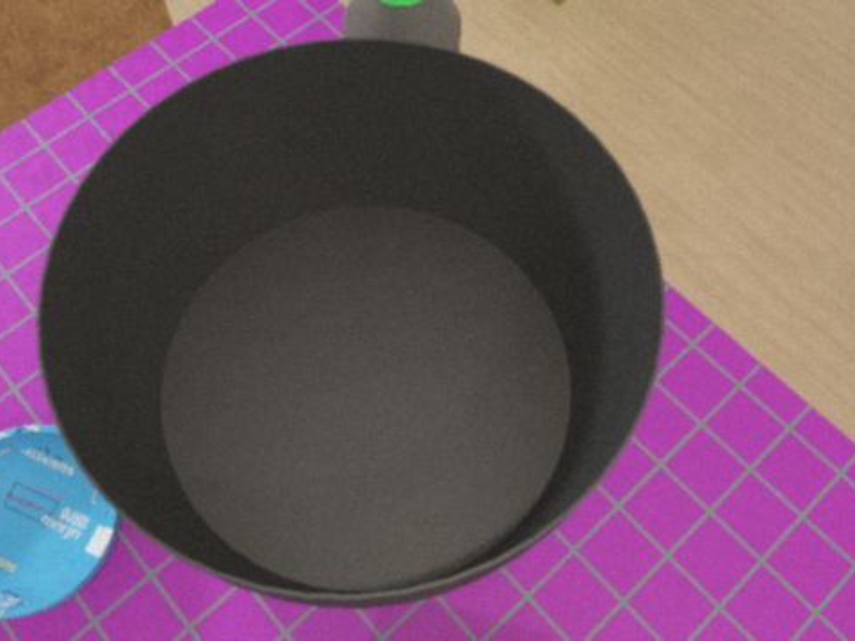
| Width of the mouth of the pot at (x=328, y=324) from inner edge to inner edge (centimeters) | 22.4 cm |
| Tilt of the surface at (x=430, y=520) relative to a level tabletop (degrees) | 0 deg |
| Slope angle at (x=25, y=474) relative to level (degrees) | 31 deg |
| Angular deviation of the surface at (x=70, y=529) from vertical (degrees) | 90 deg |
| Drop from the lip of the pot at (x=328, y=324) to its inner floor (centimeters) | 10.7 cm |
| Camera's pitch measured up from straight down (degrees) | 25 deg |
